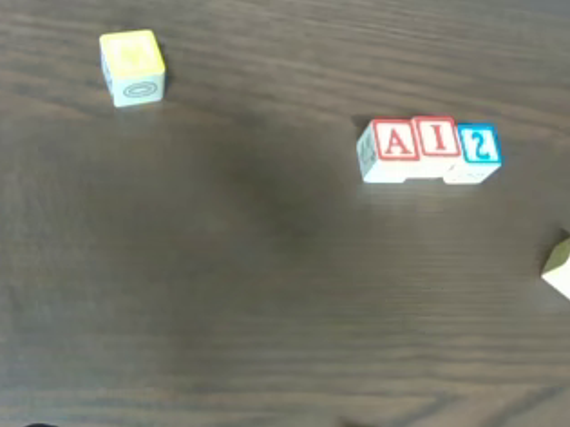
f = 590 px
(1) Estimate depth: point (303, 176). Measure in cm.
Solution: Somewhere near 37.9 centimetres.
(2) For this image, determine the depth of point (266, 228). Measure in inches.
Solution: About 14.1 inches.
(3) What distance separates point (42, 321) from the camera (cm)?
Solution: About 31.1 centimetres.
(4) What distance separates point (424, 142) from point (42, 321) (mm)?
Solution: Roughly 245 millimetres in a straight line.
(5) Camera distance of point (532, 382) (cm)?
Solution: Estimated at 35.9 centimetres.
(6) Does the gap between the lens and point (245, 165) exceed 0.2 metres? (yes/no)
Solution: yes
